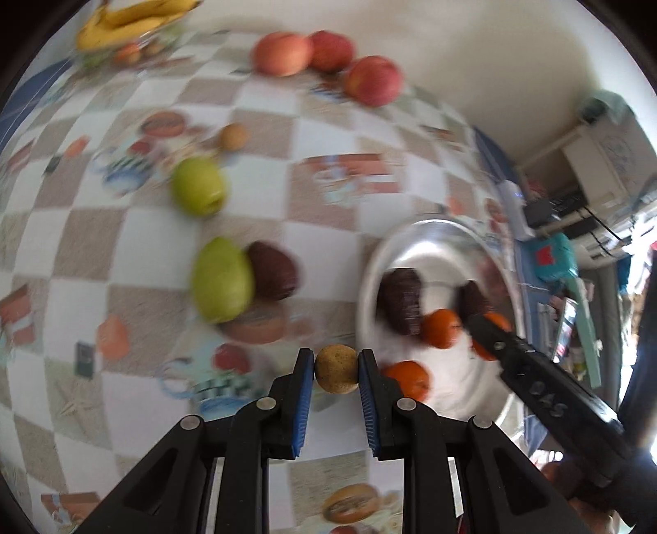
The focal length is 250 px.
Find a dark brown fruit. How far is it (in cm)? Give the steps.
Pixel: (274, 269)
Opposite edges: (268, 243), (280, 299)
Size in the image = sqrt((280 - 268)^2 + (299 - 243)^2) = 57 px
Physical size ≈ 3.6 cm
Depth = focal length * physical size / size in the image = 250 * 3.6 / 57 = 15.8 cm
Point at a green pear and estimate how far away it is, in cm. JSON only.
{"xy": [199, 186], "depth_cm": 13.4}
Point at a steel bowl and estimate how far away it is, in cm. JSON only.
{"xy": [446, 253], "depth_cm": 24.7}
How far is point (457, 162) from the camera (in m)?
0.305
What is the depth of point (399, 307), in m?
0.188
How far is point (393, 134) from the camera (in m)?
0.261
